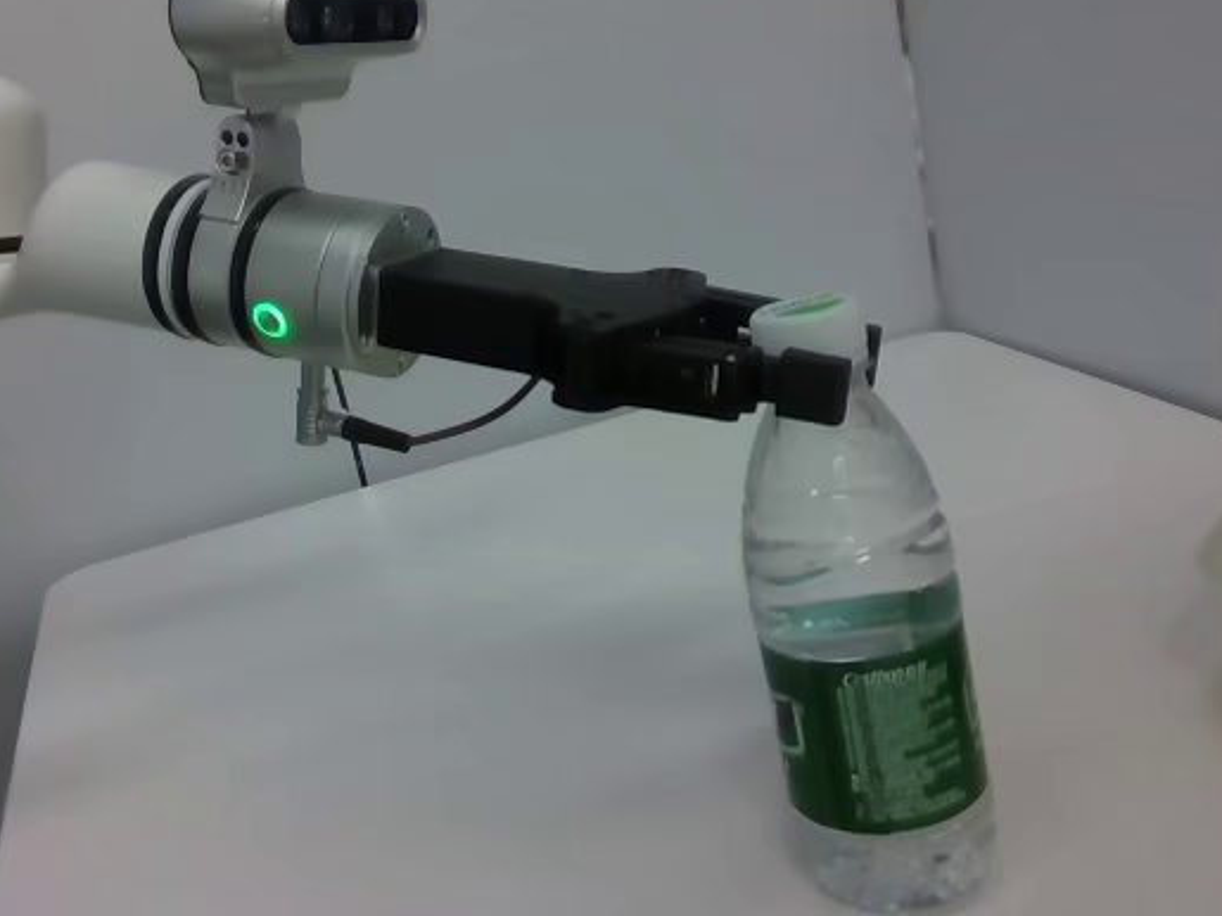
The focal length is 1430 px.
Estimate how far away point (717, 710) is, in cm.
55.1
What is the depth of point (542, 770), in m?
0.536
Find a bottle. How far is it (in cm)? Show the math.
Location: (845, 530)
Opposite edges: (756, 622), (957, 589)
Apparent size = sqrt((957 - 756)**2 + (622 - 589)**2) = 204 px
Physical size ~ 5.7 cm
Depth = focal length * physical size / apparent size = 1430 * 5.7 / 204 = 40.0 cm
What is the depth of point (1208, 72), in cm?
67.9
